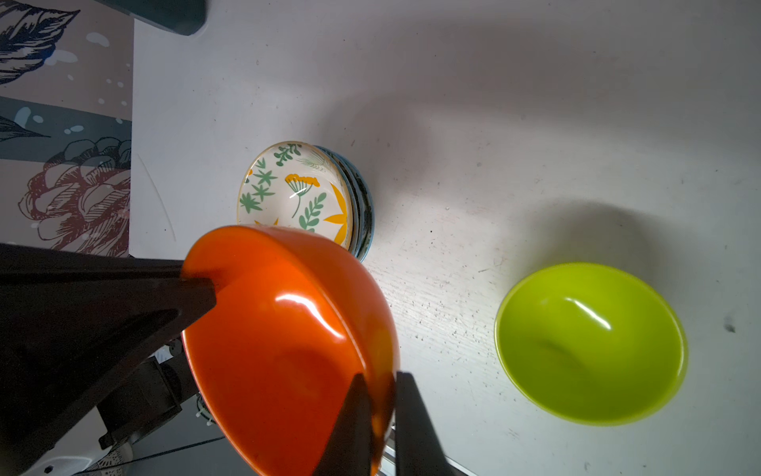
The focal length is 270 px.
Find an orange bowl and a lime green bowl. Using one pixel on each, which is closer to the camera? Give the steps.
Orange bowl: at (297, 328), depth ≈ 14.0 cm
Lime green bowl: at (590, 339), depth ≈ 22.0 cm
Compare the depths: 14.0 < 22.0
Answer: orange bowl
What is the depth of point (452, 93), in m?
0.25
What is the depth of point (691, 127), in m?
0.19
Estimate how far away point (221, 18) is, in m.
0.34
